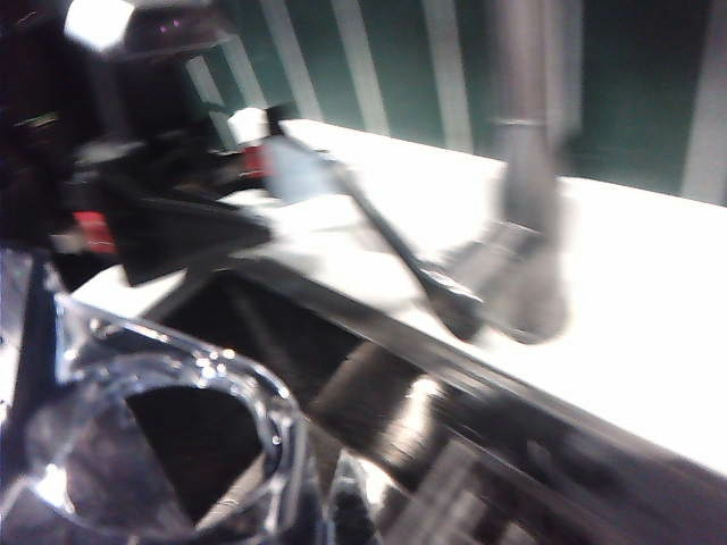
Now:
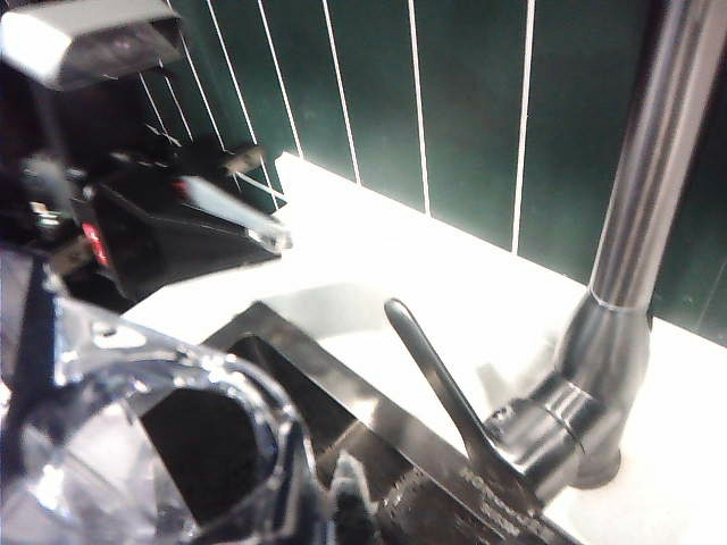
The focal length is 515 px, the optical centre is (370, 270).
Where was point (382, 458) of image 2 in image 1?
[357, 348]
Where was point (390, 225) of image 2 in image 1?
[354, 156]
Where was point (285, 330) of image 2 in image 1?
[263, 262]
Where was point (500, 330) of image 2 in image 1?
[464, 234]
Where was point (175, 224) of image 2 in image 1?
moved
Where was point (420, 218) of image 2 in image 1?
[381, 142]
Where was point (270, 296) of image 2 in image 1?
hidden
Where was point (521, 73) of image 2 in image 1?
out of view
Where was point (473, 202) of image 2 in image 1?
[423, 110]
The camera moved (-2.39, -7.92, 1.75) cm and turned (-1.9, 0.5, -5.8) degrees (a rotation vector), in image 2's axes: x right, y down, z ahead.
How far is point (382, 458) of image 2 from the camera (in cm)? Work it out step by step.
Same point in image 1: (357, 348)
Lens distortion: small
Without the rotation = (357, 348) rotated by (1.9, -0.5, 5.8) degrees = (346, 329)
Shift in y = 329 - 458 = -129 px
Pixels from centre = 329 - 270 = 59 px
Depth = (focal length * move down - pixels from centre * move ahead) / shift = (515 * (-7.92) - 59 * 1.75) / (-129) = (-4078.8 - 103.25) / (-129) = -4182.05 / (-129) = 32.4 cm
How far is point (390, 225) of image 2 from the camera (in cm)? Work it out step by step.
Same point in image 1: (354, 156)
Lens distortion: small
Without the rotation = (354, 156) rotated by (1.9, -0.5, 5.8) degrees = (362, 137)
Shift in y = 137 - 225 = -88 px
Pixels from centre = 137 - 270 = -133 px
Depth = (focal length * move down - pixels from centre * move ahead) / shift = (515 * (-7.92) - (-133) * 1.75) / (-88) = (-4078.8 - (-232.75)) / (-88) = -3846.05 / (-88) = 43.7 cm
